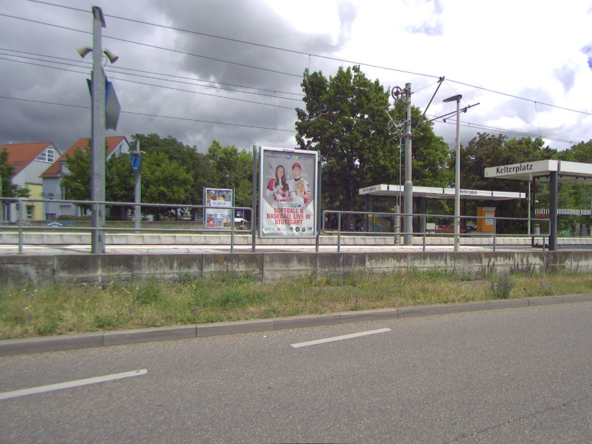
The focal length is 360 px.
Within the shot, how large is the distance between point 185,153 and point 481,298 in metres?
43.4

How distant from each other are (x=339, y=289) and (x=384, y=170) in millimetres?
22594

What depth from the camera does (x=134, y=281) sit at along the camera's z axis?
6625 mm

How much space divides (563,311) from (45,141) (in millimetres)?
70410

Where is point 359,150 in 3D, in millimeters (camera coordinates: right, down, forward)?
(4661, -5093, 26648)

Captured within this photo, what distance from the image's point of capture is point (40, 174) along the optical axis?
51.8m

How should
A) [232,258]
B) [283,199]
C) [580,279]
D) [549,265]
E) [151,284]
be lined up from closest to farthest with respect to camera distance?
[151,284] → [232,258] → [283,199] → [580,279] → [549,265]

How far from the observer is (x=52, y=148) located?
59.9m

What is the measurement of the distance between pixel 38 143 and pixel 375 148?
56.5 meters

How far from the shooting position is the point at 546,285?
7207 millimetres

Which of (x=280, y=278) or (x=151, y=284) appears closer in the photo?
(x=151, y=284)

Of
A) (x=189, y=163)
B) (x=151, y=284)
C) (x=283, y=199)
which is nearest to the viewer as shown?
(x=151, y=284)

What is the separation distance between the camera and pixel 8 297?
216 inches

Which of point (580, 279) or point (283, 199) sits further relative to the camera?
point (580, 279)

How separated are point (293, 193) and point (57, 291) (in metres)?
4.49

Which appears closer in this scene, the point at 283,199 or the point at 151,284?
the point at 151,284

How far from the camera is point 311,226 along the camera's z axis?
8041mm

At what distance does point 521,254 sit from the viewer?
10071 mm

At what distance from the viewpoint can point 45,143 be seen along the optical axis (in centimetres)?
5890

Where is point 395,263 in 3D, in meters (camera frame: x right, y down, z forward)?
(2.39, 0.95, 8.63)

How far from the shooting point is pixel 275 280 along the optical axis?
24.6 feet

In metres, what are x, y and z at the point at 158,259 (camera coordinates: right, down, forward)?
(-2.54, 0.68, 6.87)

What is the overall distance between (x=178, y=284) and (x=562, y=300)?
7.46 m
